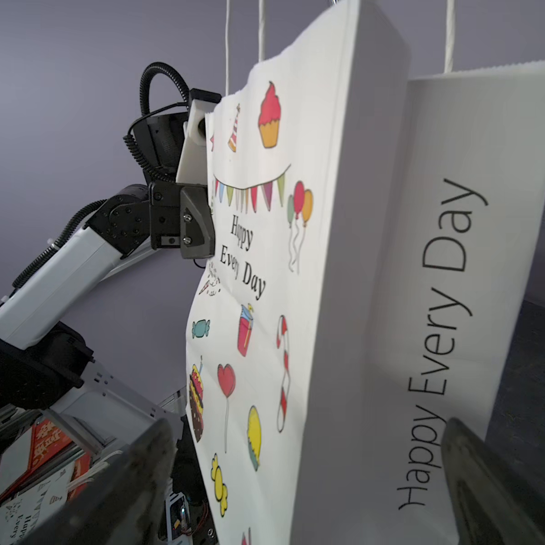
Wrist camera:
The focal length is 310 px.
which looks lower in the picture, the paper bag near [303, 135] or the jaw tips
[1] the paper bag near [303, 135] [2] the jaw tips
[2]

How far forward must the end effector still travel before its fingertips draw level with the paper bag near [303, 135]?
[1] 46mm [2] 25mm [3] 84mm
[1]

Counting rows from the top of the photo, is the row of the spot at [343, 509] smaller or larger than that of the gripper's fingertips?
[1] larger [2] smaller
[1]

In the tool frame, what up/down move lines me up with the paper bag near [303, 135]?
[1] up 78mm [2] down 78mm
[1]

